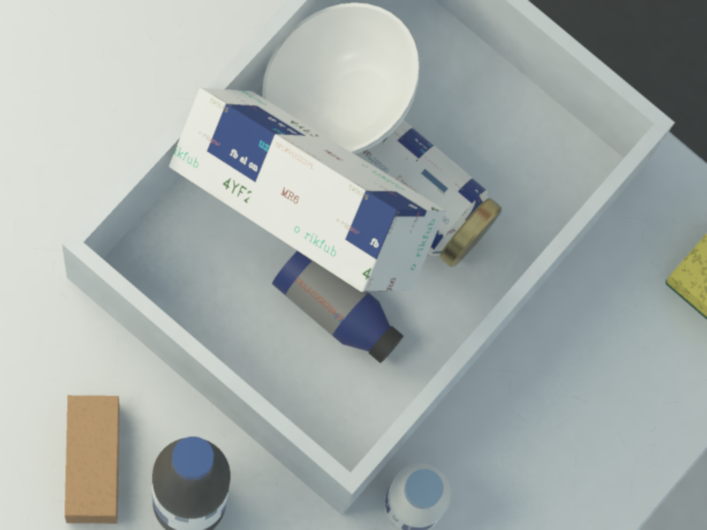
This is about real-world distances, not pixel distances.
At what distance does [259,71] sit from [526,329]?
308 mm

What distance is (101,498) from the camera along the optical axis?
82.80 inches

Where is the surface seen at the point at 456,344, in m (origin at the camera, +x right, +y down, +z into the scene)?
(0.085, 0.066, 2.194)

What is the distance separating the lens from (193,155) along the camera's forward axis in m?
2.09

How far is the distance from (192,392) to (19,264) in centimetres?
17.9

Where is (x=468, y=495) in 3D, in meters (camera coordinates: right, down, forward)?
(0.095, 0.189, 2.169)

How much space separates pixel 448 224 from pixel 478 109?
0.459ft

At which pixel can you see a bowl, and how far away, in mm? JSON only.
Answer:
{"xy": [345, 74], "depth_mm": 2172}

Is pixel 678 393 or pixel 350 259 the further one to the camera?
pixel 678 393

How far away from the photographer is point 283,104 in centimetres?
215.6

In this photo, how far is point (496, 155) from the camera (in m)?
2.23

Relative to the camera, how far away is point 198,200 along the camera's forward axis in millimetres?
2207

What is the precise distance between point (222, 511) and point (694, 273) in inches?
17.37

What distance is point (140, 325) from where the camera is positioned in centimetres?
211.6

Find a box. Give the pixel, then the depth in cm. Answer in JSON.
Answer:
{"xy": [307, 190], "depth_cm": 202.5}

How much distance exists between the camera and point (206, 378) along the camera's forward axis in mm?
2093

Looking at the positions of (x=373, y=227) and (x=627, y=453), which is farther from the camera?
(x=627, y=453)

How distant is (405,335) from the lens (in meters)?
2.19
